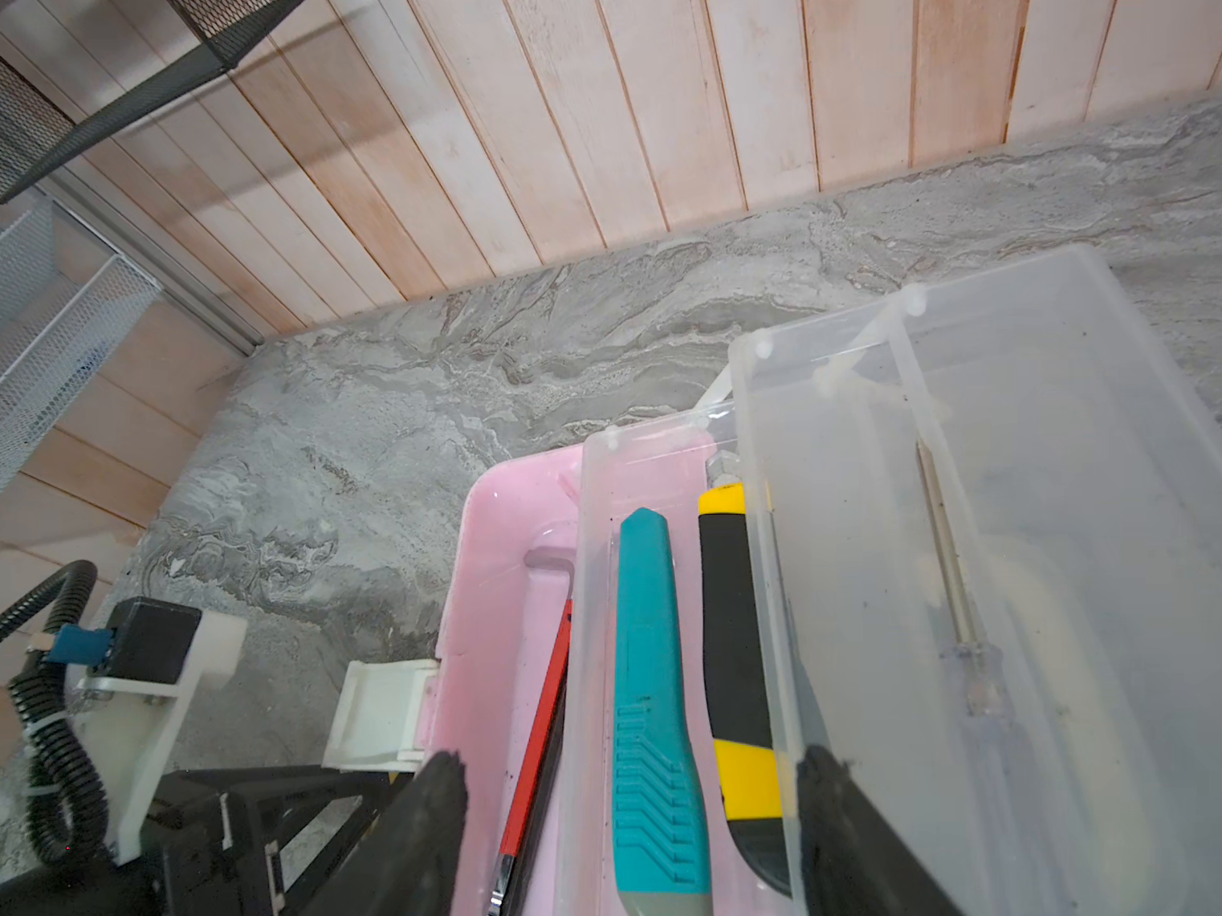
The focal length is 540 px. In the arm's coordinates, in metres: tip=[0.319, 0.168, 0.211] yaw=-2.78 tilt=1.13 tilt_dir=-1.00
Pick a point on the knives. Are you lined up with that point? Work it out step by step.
Knives: at (658, 709)
Going straight down, the gripper lands at: (743, 826)
Gap right in the picture ~ -0.029 m
Gap up in the picture ~ 0.037 m
Picture right, in the arm's axes = (cos(yaw), sin(yaw)) = (cos(-2.78), sin(-2.78)) = (-0.935, -0.354)
Picture up, in the arm's axes = (-sin(yaw), cos(yaw)) = (0.354, -0.935)
Move = gap right * picture right + gap up * picture up = -0.029 * (-0.935, -0.354) + 0.037 * (0.354, -0.935) = (0.040, -0.024) m
New position = tip + move = (0.319, 0.168) + (0.040, -0.024) = (0.359, 0.144) m
Length of the move = sqrt(0.040**2 + (-0.024)**2) = 0.047 m
Lined up (within 0.02 m)? 0.047 >= 0.02, so no
